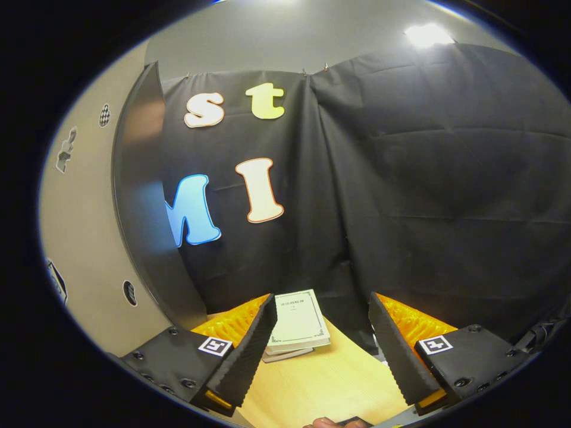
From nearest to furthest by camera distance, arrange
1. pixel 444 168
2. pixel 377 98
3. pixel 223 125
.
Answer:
pixel 444 168 → pixel 377 98 → pixel 223 125

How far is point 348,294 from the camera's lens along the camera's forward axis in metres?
0.869

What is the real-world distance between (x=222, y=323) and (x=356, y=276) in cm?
87.2

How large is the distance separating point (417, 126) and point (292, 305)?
2.723ft

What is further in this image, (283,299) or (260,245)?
(260,245)

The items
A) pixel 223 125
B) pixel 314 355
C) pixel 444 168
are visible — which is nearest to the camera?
pixel 314 355

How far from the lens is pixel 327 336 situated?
1.198ft

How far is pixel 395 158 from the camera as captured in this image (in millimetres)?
609

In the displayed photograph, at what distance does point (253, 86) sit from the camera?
0.809 meters

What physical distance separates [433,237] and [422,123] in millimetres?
481

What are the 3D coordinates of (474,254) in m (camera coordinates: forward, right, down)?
(0.382, 0.619, 0.155)

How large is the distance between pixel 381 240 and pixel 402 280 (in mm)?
225

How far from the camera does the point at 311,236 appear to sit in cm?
88.5

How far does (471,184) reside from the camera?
1.236 feet

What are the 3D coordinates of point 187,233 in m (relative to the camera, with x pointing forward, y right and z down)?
(0.682, -0.396, 0.084)

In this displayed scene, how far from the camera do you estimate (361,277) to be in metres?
0.811

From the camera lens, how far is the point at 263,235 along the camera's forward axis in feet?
2.683

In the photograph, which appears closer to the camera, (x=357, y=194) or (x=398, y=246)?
(x=398, y=246)

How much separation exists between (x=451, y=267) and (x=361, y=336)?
77.5cm

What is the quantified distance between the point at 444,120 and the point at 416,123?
0.112 meters

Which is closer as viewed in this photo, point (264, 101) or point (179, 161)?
point (179, 161)

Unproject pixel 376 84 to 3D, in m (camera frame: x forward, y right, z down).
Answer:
(0.583, 0.359, -0.663)

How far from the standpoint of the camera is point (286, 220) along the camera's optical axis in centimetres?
86.6
